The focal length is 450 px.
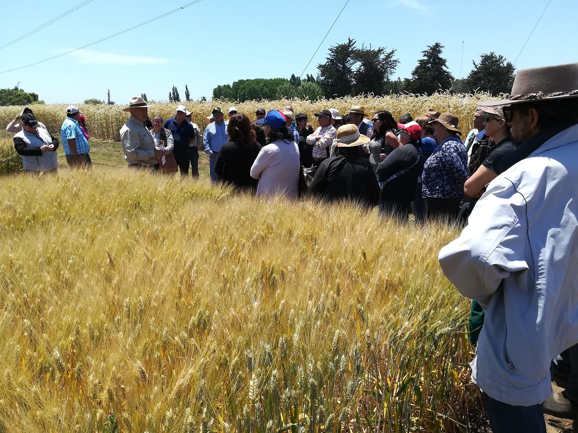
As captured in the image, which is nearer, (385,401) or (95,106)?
(385,401)

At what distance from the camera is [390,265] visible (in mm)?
2559

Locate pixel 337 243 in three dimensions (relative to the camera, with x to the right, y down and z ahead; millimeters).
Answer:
(321, 182, 3004)

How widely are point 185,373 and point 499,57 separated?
165ft

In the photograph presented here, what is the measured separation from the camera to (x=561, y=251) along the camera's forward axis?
5.29 ft

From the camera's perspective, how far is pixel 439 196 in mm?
5508

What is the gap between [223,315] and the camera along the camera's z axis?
1.92 m

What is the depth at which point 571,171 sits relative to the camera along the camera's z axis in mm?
1647

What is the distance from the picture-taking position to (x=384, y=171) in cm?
578

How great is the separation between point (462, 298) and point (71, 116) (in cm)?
868

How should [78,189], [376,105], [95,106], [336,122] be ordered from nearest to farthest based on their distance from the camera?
[78,189]
[336,122]
[376,105]
[95,106]

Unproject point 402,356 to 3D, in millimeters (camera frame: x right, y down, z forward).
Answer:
(513, 636, 2051)

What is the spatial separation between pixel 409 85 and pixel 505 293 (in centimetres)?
5067

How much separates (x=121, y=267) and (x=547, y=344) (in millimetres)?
1994

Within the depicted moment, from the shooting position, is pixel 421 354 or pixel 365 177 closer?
pixel 421 354

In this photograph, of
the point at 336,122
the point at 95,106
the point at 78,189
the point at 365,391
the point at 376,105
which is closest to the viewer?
the point at 365,391

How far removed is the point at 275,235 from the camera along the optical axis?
321cm

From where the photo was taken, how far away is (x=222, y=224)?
11.2 feet

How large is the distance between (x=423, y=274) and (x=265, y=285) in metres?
0.89

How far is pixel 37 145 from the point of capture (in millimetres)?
7793

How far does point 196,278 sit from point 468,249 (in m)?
1.34

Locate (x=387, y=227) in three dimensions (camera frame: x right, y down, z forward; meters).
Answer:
(0.77, 0.09, 3.55)

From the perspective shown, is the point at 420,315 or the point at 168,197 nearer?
the point at 420,315
